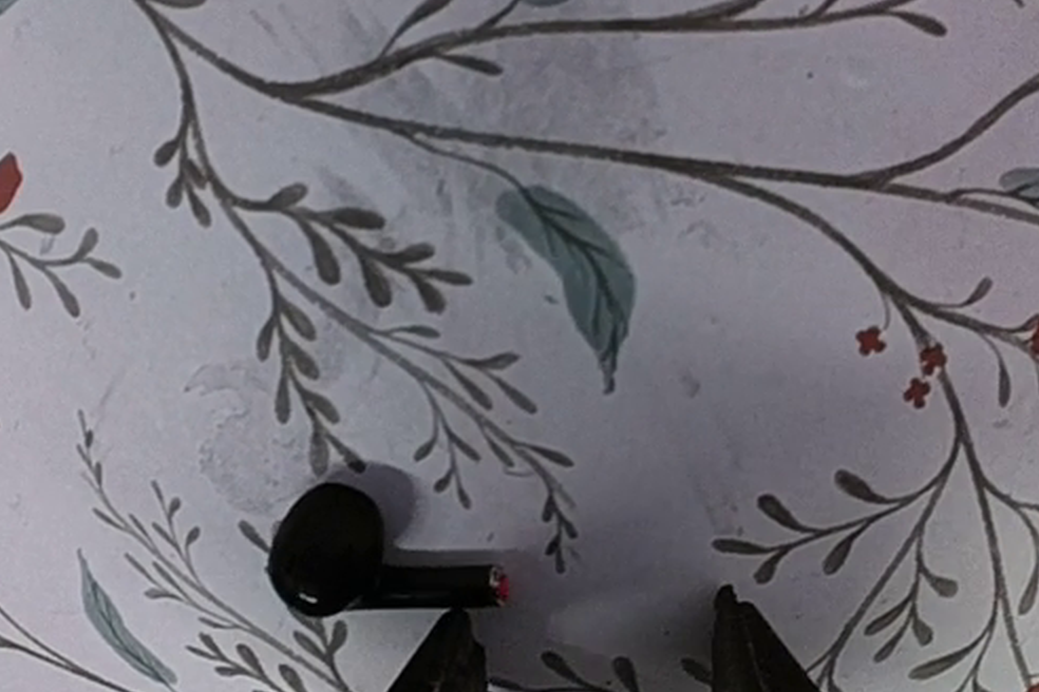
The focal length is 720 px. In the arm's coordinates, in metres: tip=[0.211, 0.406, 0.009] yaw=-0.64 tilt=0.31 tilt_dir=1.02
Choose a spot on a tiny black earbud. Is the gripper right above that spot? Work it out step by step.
Tiny black earbud: pixel (324, 564)
Spot straight below the gripper: (597, 634)
Gap right in the picture ≈ -0.036 m
Gap up in the picture ≈ 0.015 m
Picture right, in the arm's axes = (cos(yaw), sin(yaw)) = (cos(-0.64), sin(-0.64)) = (0.802, -0.597)
Picture up, in the arm's axes = (-sin(yaw), cos(yaw)) = (0.597, 0.802)
Move = gap right × picture right + gap up × picture up = -0.036 × (0.802, -0.597) + 0.015 × (0.597, 0.802) = (-0.020, 0.034) m
Target = tip + move = (0.211, 0.406) + (-0.020, 0.034) = (0.191, 0.440) m
Length of the move = √((-0.020)² + 0.034²) = 0.039 m
Lined up (within 0.02 m)? 0.039 ≥ 0.02, so no
